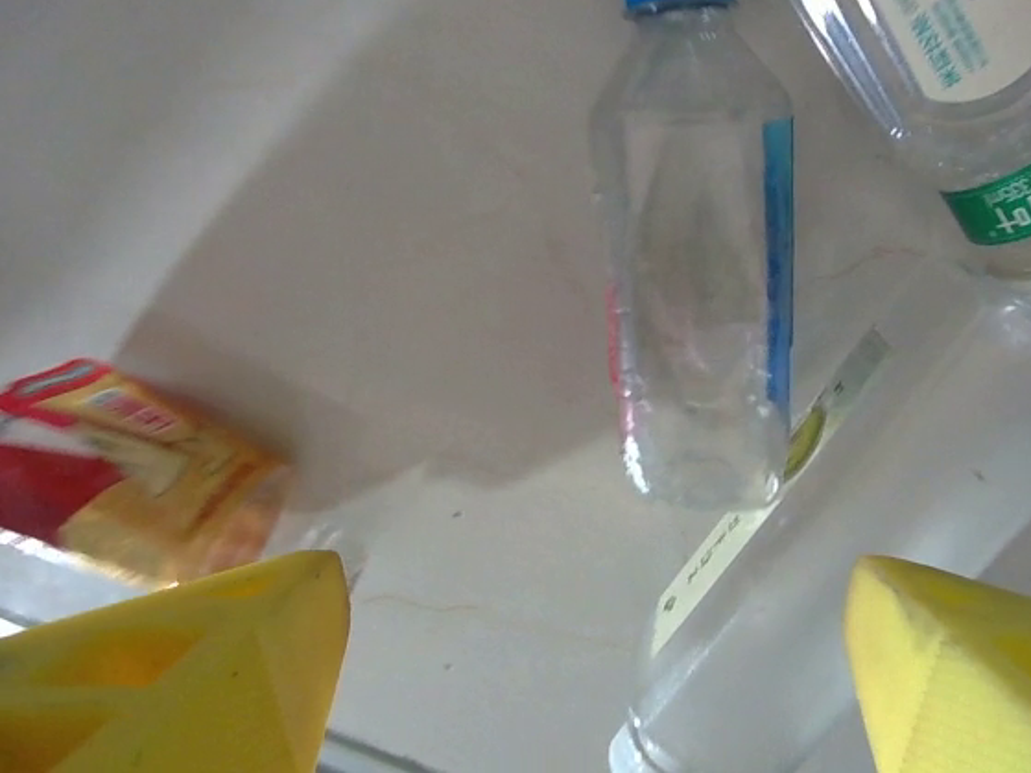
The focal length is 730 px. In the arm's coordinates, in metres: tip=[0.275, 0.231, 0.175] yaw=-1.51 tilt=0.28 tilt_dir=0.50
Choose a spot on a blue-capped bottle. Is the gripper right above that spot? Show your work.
Blue-capped bottle: at (694, 310)
Going straight down, the gripper lands at: (644, 365)
Error right in the picture ≈ 0.014 m
Error up in the picture ≈ 0.016 m
Picture right, in the arm's axes = (cos(yaw), sin(yaw)) = (cos(-1.51), sin(-1.51)) = (0.061, -0.998)
Picture up, in the arm's axes = (-sin(yaw), cos(yaw)) = (0.998, 0.061)
Move = error right * picture right + error up * picture up = 0.014 * (0.061, -0.998) + 0.016 * (0.998, 0.061) = (0.017, -0.013) m
New position = tip + move = (0.275, 0.231) + (0.017, -0.013) = (0.292, 0.218) m
Length of the move = sqrt(0.017^2 + (-0.013)^2) = 0.021 m
Lined up (within 0.02 m)? 0.021 >= 0.02, so no
